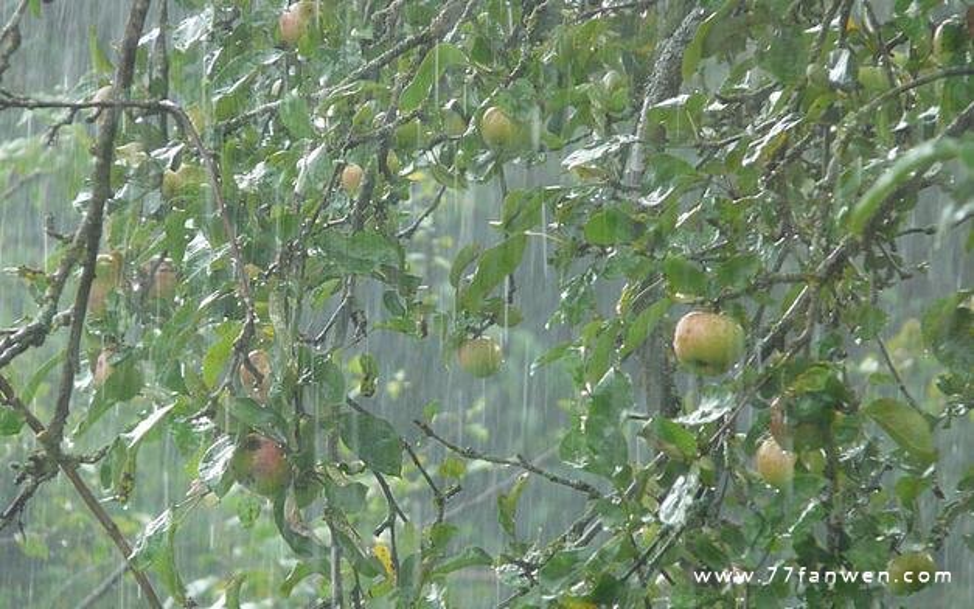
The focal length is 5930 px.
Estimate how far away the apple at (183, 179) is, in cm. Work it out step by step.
Edge pixels: (161, 187), (204, 173)
Real size ≈ 5.0 cm
Size in pixels = √((204 - 161)² + (187 - 173)²) = 45 px
Distance from the camera = focal length · real size / size in pixels = 5930 · 5.0 / 45 = 658.9 cm
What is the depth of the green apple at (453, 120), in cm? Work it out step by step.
Edge pixels: (450, 100), (457, 135)
Real size ≈ 4.0 cm
Size in pixels = √((457 - 450)² + (135 - 100)²) = 36 px
Distance from the camera = focal length · real size / size in pixels = 5930 · 4.0 / 36 = 658.9 cm
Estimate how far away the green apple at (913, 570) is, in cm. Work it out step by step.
Edge pixels: (887, 572), (935, 572)
Real size ≈ 5.1 cm
Size in pixels = 935 - 887 = 48 px
Distance from the camera = focal length · real size / size in pixels = 5930 · 5.1 / 48 = 630.1 cm
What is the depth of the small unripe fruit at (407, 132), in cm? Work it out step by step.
Edge pixels: (393, 134), (424, 134)
Real size ≈ 3.4 cm
Size in pixels = 424 - 393 = 31 px
Distance from the camera = focal length · real size / size in pixels = 5930 · 3.4 / 31 = 650.4 cm
